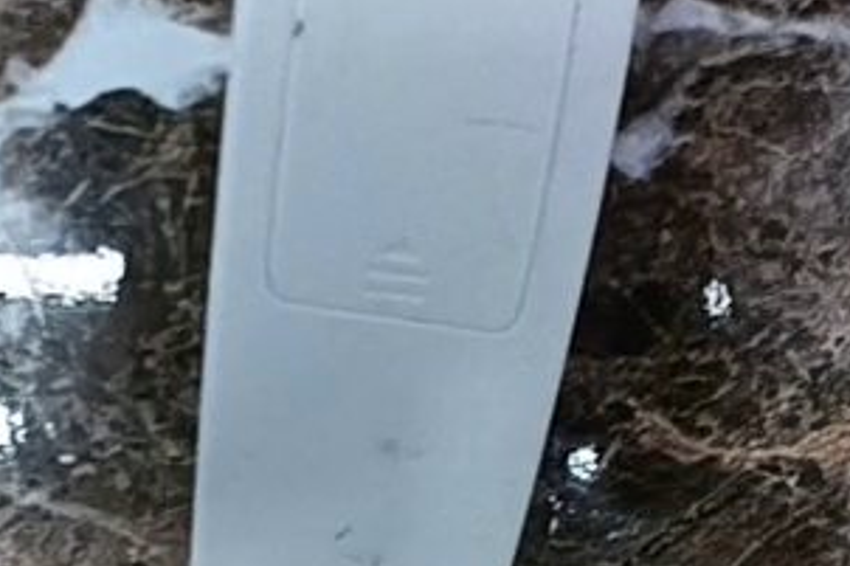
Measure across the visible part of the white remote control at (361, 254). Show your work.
Physical size ≈ 3.4 cm
Edge pixels: (214, 237), (581, 280)
Size in pixels = √((581 − 214)² + (280 − 237)²) = 370 px
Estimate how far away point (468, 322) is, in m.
0.090
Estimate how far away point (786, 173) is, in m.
0.101
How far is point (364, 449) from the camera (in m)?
0.096
